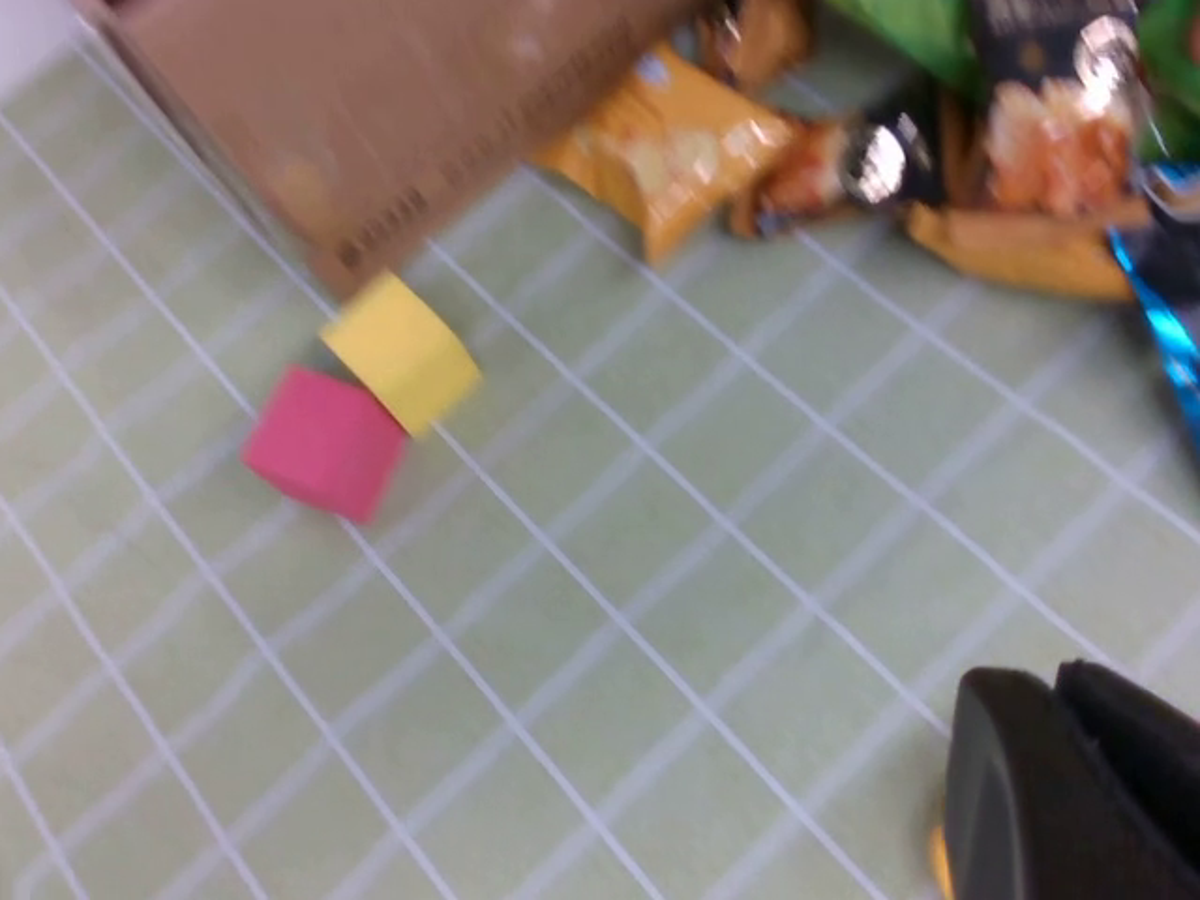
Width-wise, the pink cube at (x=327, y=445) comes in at 51 millimetres.
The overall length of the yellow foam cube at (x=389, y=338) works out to 53 millimetres.
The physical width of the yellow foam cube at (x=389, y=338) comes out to 35 millimetres.
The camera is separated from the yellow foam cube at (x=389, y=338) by 407 millimetres.
